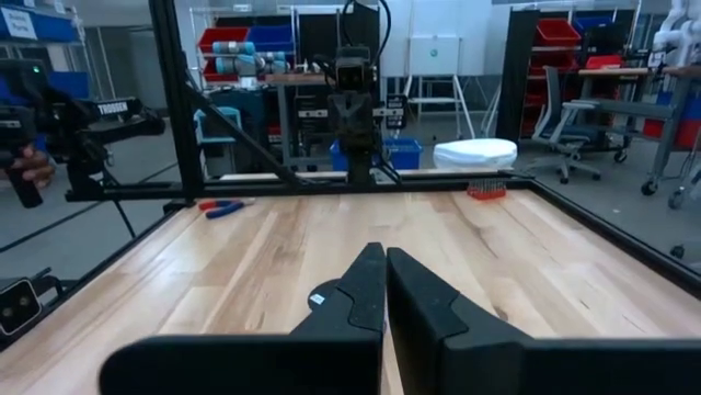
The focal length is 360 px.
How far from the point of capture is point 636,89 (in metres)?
3.389

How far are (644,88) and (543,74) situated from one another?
1.284 m

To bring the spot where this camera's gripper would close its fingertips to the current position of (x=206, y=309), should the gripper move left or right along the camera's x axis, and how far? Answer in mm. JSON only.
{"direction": "left", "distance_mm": 173}

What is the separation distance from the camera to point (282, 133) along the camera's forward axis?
2.603 m

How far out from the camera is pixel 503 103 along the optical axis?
4552 millimetres

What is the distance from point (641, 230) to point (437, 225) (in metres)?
2.423

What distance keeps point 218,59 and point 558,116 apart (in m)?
2.989

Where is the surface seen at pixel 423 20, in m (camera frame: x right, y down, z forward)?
(0.931, -2.344, 4.610)

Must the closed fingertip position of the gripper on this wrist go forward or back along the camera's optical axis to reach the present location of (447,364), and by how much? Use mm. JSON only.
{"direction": "back", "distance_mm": 52}

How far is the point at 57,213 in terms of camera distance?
2.941m

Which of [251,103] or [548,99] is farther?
[548,99]

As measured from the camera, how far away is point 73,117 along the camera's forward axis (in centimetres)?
70.4

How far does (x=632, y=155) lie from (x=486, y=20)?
241.4cm

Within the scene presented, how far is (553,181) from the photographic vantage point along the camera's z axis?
3.210 m

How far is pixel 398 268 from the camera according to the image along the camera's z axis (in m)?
0.088

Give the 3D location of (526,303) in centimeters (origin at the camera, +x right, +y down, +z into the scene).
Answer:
(19.2, 11.4, 38.8)

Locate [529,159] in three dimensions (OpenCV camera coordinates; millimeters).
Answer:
(1921, -433, 3817)

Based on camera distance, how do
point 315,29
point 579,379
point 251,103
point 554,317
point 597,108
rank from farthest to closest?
point 315,29 > point 597,108 > point 251,103 > point 554,317 > point 579,379

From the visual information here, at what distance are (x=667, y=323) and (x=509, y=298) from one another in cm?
14.7

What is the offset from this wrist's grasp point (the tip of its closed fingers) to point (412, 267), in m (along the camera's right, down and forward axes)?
(0.004, -0.002, -0.021)

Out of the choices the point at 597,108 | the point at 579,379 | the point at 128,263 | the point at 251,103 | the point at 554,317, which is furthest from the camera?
the point at 597,108

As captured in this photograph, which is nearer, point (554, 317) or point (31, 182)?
point (554, 317)

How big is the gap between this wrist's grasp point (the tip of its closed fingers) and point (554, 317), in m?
0.339

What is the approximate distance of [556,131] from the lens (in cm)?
319.8

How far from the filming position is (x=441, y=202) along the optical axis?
69.1 centimetres

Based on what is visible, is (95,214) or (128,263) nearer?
(128,263)

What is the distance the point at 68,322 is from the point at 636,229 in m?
2.874
